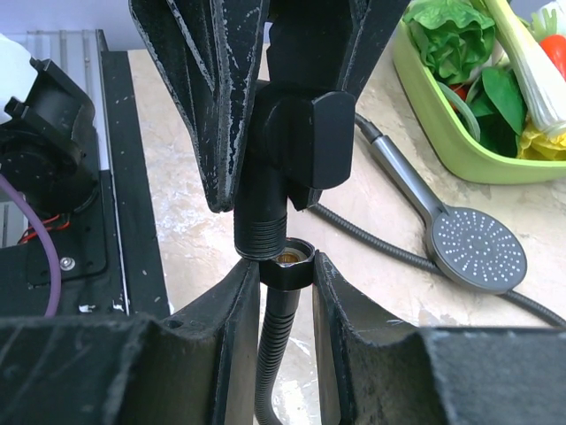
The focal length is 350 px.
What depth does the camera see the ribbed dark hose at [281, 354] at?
6.5 inches.

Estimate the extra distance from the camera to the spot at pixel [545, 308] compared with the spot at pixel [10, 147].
5.8 inches.

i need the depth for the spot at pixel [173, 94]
4.5 inches.

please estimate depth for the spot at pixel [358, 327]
2.8 inches.

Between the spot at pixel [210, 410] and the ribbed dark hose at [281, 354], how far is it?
4.1 inches.

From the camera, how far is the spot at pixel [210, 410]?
2.5 inches.

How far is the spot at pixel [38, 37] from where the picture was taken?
19.5 inches.

